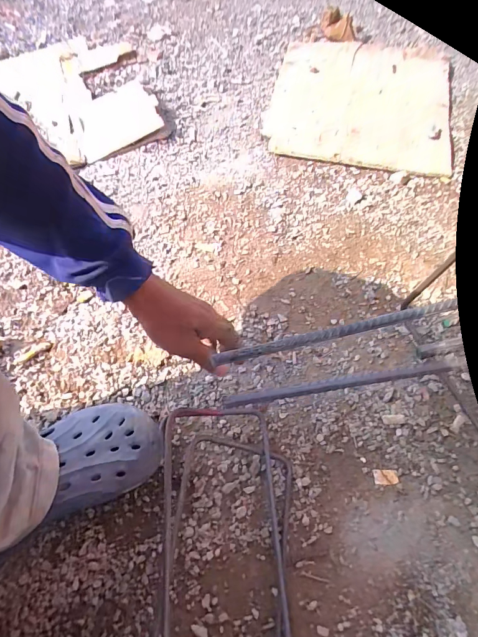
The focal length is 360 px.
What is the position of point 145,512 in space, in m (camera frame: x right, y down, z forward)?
(-0.106, 0.221, 0.415)

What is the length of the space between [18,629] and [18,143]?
0.454m

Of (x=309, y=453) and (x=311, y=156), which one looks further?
(x=311, y=156)

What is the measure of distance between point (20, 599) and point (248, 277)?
47.1 centimetres

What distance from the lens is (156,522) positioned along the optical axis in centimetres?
41.0

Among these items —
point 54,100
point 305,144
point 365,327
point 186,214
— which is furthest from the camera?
point 54,100

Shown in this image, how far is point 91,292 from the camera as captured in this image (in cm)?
55.5

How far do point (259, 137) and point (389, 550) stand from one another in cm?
71.5

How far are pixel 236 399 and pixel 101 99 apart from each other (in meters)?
0.806

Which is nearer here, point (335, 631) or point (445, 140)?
point (335, 631)

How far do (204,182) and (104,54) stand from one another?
468 millimetres

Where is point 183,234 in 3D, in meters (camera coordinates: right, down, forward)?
(-0.095, -0.144, 0.622)

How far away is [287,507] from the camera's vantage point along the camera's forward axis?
16.38 inches

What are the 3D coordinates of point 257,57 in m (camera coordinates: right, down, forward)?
(0.045, -0.641, 0.896)

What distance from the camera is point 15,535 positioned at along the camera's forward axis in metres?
0.328

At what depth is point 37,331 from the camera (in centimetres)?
53.7

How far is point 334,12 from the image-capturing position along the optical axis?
967 mm

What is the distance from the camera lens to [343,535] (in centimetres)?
40.4

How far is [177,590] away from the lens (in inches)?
14.95

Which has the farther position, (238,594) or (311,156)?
(311,156)

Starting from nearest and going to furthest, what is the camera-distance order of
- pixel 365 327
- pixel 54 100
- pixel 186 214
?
pixel 365 327 → pixel 186 214 → pixel 54 100

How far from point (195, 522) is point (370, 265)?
1.442 ft

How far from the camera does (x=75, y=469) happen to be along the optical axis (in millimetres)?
381
